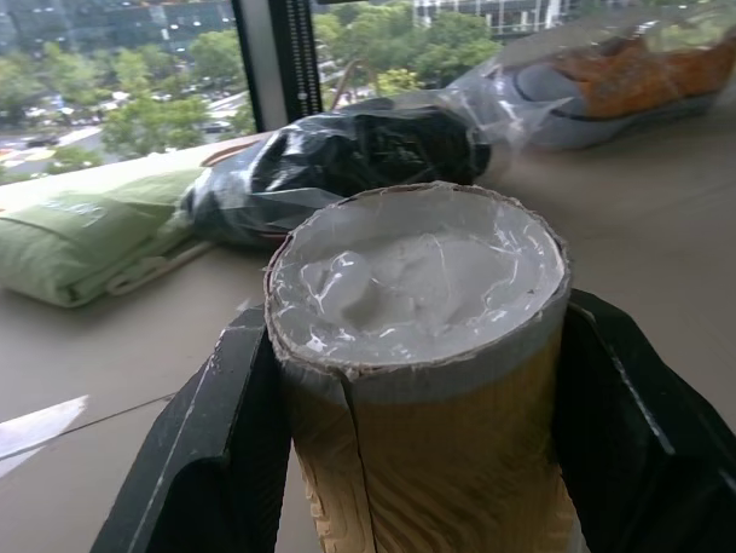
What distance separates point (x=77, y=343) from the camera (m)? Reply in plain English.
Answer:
Roughly 0.239 metres.
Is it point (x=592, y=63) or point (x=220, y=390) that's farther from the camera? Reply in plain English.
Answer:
Looks like point (x=592, y=63).
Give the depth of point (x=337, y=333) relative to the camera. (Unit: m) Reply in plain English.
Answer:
Approximately 0.070 metres.
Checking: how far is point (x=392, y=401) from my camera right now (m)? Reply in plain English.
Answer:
That's 0.063 metres.
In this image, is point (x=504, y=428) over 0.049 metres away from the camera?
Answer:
Yes
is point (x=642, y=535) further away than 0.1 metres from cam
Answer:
No
